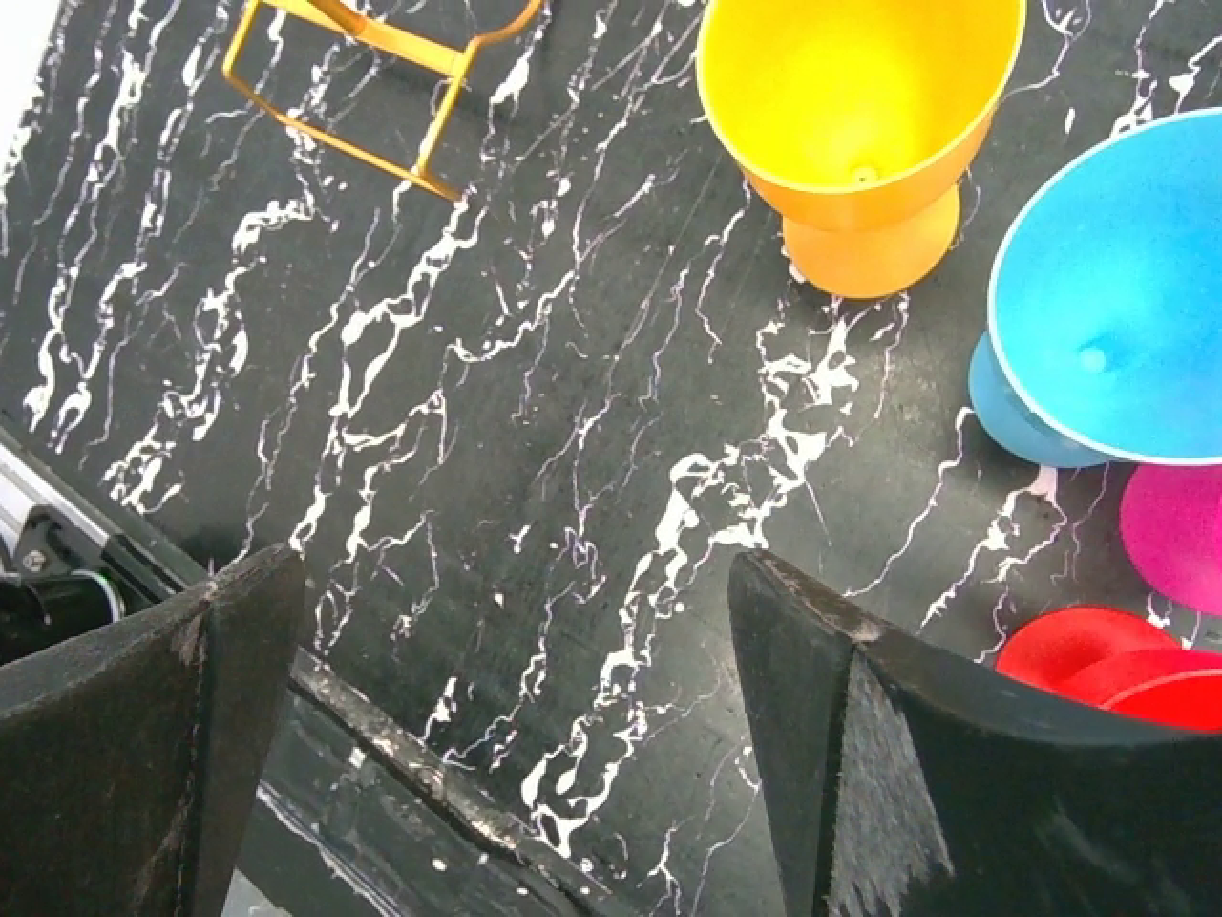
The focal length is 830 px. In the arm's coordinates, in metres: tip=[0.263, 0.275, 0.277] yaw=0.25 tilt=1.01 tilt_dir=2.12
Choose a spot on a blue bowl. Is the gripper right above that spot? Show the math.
Blue bowl: pixel (1175, 297)
Spot straight below the gripper: (771, 537)
Offset right in the picture ≈ 0.142 m
Offset up in the picture ≈ 0.077 m
Picture right, in the arm's axes = (cos(yaw), sin(yaw)) = (cos(0.25), sin(0.25)) = (0.969, 0.247)
Picture up, in the arm's axes = (-sin(yaw), cos(yaw)) = (-0.247, 0.969)
Move = offset right × picture right + offset up × picture up = 0.142 × (0.969, 0.247) + 0.077 × (-0.247, 0.969) = (0.119, 0.110) m
Target = tip + move = (0.263, 0.275) + (0.119, 0.110) = (0.382, 0.385) m
Distance to move = √(0.119² + 0.110²) = 0.162 m
Lined up (within 0.02 m)? 0.162 ≥ 0.02, so no
